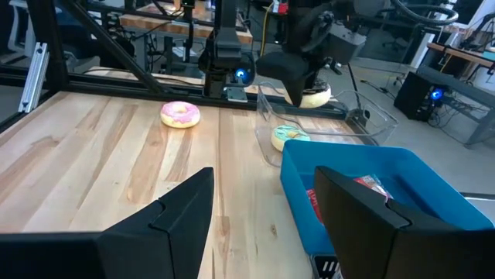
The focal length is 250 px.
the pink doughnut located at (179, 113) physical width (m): 0.081
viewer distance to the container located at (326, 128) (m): 0.640
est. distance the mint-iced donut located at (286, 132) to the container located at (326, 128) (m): 0.215
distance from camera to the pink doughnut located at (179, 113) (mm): 534
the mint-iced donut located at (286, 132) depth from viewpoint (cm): 46.9
